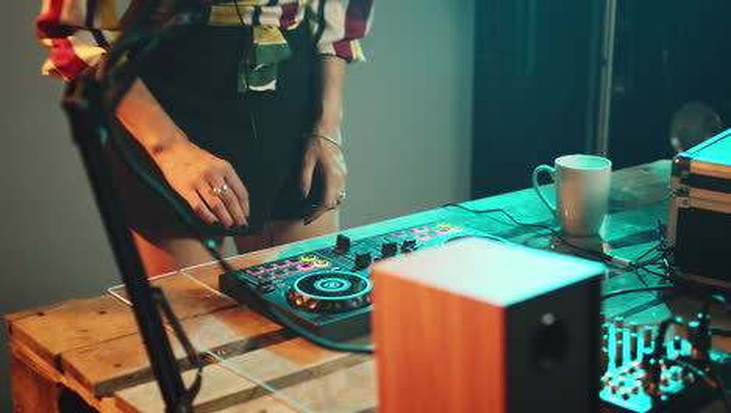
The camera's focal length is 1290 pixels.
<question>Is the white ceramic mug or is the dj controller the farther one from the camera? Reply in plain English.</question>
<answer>Probably the white ceramic mug.</answer>
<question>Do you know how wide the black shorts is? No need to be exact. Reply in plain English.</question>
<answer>0.4 meters, roughly.</answer>
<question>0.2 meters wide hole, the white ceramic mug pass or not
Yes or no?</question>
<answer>yes</answer>
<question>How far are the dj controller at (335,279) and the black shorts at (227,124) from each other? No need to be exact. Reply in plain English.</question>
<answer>Approximately 0.5 meters.</answer>
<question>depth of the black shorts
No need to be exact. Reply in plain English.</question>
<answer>About 2.1 meters.</answer>
